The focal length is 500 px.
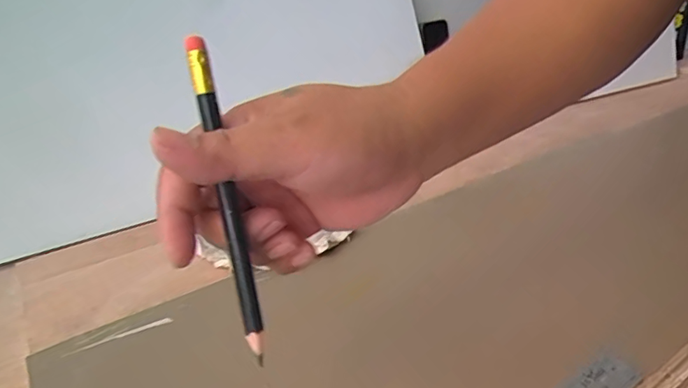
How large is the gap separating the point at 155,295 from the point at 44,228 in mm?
175

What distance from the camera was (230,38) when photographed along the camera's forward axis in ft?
1.367

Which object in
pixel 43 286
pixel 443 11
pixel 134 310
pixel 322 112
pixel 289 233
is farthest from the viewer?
pixel 443 11

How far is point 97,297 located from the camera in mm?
438

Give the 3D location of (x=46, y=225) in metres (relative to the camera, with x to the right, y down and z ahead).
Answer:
(-0.306, 0.032, 0.513)

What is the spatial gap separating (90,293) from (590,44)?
442 millimetres

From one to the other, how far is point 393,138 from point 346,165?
26 millimetres

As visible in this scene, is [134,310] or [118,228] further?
[118,228]

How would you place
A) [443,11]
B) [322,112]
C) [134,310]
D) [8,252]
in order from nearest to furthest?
[322,112], [134,310], [8,252], [443,11]

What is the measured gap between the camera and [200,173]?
205 mm

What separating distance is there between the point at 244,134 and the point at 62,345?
0.916 feet

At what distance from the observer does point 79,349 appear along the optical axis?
14.79 inches

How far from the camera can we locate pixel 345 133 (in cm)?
21.9

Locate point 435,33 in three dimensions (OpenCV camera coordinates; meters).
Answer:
(0.166, -0.290, 0.904)

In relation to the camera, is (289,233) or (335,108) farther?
(289,233)

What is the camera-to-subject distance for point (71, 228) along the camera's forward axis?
538 millimetres

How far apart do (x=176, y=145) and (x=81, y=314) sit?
0.293m

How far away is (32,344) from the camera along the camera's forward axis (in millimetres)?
389

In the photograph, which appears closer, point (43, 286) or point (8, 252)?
point (43, 286)

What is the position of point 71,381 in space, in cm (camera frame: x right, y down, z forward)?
(-19.8, 13.6, 36.2)

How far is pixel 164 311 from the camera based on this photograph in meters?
0.411

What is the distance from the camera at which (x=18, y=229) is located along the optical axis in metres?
0.496

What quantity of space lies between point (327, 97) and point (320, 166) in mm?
32
